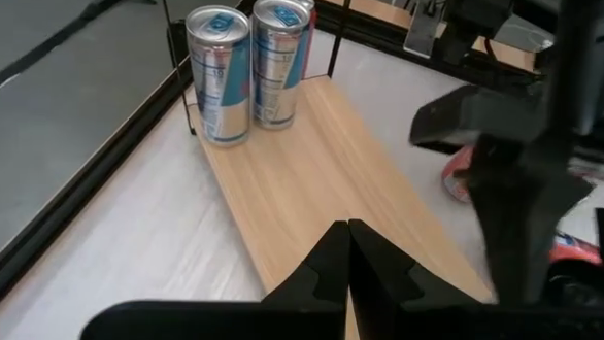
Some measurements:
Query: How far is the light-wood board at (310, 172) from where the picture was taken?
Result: 15 inches
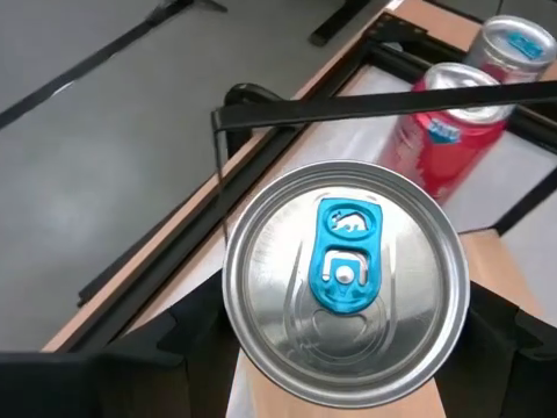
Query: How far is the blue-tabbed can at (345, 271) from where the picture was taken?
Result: 3 inches
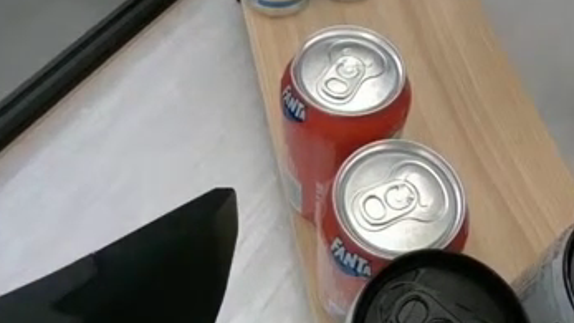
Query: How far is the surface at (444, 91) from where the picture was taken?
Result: 15 inches
